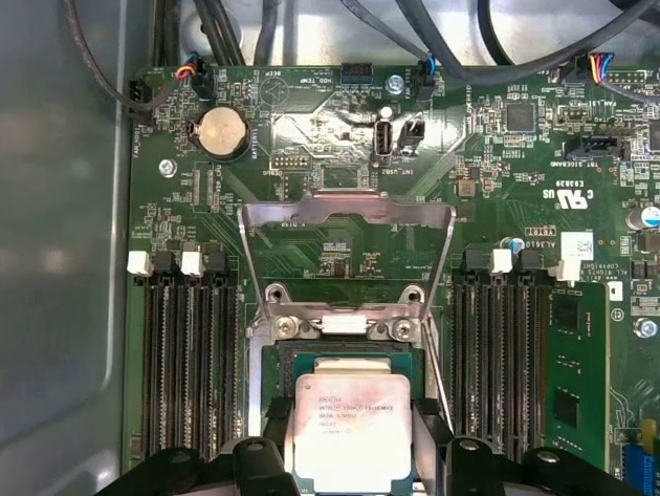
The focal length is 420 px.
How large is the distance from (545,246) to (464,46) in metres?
0.096

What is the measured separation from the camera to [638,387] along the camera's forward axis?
0.164 m

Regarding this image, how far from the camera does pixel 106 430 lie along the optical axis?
0.160 m

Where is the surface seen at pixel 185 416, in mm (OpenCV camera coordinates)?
(-58, 68, 166)

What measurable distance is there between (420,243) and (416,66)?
0.074 m

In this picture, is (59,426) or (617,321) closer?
(59,426)

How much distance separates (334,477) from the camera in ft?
0.492

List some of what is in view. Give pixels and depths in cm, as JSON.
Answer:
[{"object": "green circuit board", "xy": [299, 243], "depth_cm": 17.0}, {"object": "cpu", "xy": [353, 430], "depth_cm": 15.1}]

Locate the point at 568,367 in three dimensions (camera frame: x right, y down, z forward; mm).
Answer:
(85, 42, 146)

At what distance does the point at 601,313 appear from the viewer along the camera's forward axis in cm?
13.3

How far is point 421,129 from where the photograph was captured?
0.166 meters

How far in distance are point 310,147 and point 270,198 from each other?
0.027 m

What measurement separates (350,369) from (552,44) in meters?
0.168

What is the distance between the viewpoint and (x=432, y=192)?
6.71 inches

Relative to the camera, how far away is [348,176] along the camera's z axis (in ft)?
0.563

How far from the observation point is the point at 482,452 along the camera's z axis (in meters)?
0.105

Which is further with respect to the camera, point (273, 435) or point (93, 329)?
point (93, 329)

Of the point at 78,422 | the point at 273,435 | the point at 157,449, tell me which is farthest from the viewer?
the point at 157,449
